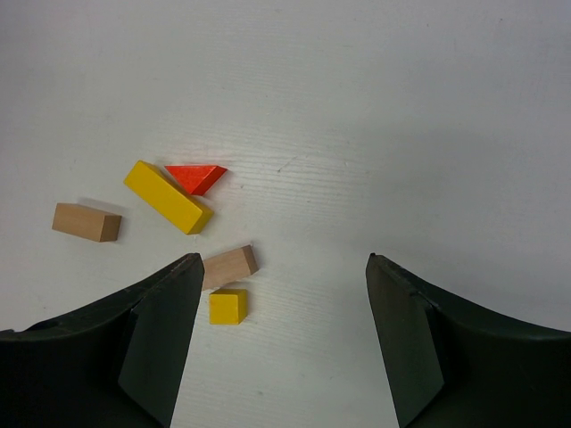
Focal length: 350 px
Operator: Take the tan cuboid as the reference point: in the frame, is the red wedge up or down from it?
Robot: up
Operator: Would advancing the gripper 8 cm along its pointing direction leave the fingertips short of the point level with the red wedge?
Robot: yes
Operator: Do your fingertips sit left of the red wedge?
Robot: no
